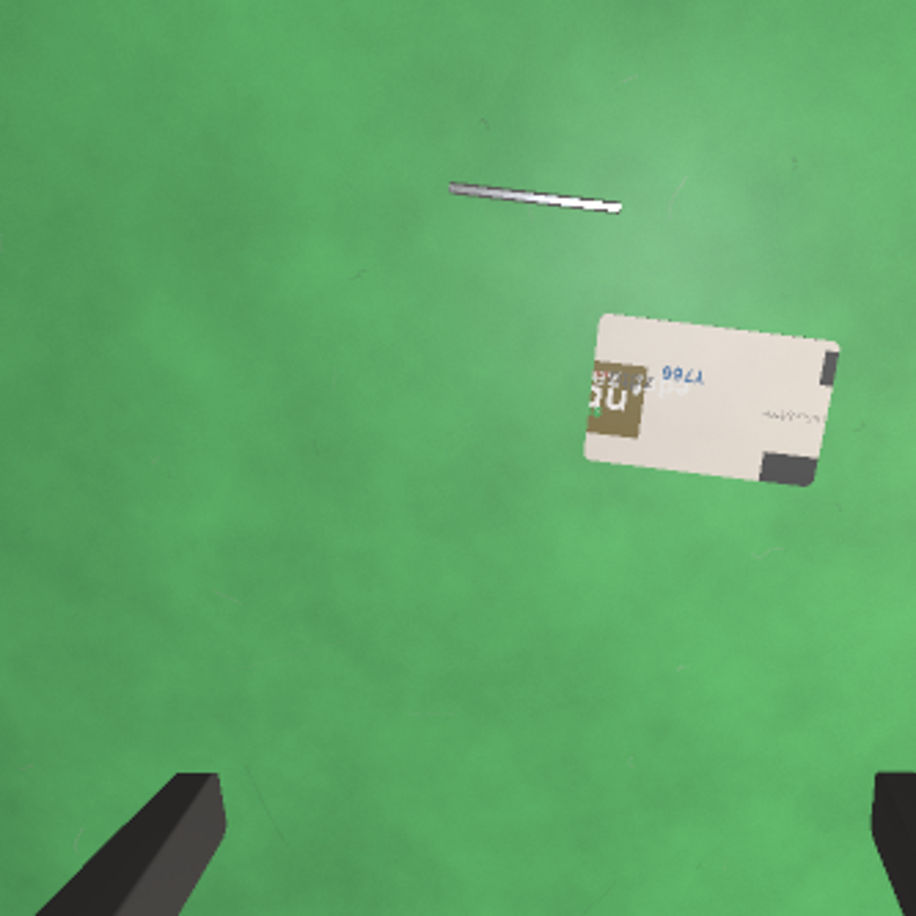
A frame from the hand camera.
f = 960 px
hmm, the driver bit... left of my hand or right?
left

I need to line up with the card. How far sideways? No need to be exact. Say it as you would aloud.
right: four centimetres

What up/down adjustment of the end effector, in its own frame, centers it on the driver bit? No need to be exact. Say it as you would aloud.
up: seven centimetres

